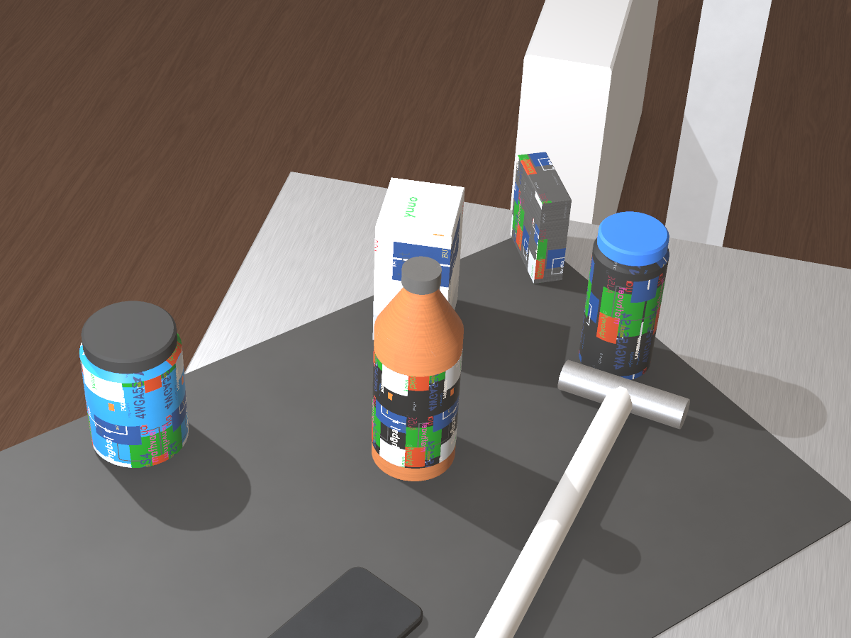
How much is the width of the bottle located at [416, 377]?
a: 0.5 ft b: 0.2 ft
b
For a 0.1 ft opening, is the jar located at [624, 294] narrow enough?
a: Yes b: No
b
Please report the distance between the lens and the box located at [540, 217].
a: 2.2 ft b: 4.8 ft c: 10.3 ft
b
Please estimate the real-world length of the jar located at [624, 294], taking its longest visible dimension.
a: 0.5 ft b: 0.3 ft c: 0.8 ft d: 0.2 ft
a
